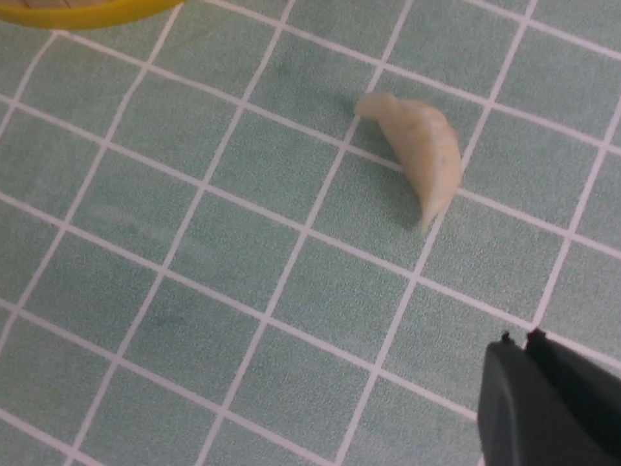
Prompt: From where this photo was taken, how far away is pixel [54, 383]?
Response: around 24.2 centimetres

Prompt: How far is pixel [344, 27] beyond pixel [477, 384] as seen from the camera?
Response: around 3.8 centimetres

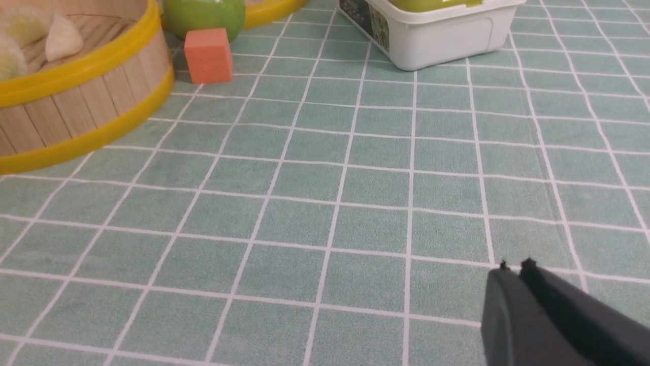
Prompt: From where this photo was taken, how far away is pixel [494, 253]?
Response: around 27.9 centimetres

Prompt: How far is pixel [578, 173] beyond pixel [600, 314] as seen from the camera?
Response: around 24.2 centimetres

